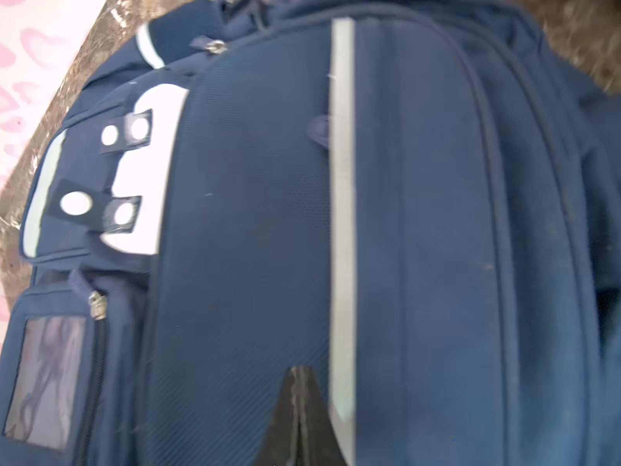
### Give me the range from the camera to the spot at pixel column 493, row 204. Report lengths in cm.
9.6 centimetres

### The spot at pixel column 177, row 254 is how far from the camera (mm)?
133 millimetres

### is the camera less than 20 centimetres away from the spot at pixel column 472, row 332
yep

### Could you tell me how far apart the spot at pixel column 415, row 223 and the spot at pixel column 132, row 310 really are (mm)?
160 millimetres

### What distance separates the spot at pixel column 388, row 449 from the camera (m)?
0.094 metres

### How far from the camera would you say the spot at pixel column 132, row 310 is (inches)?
5.9 inches

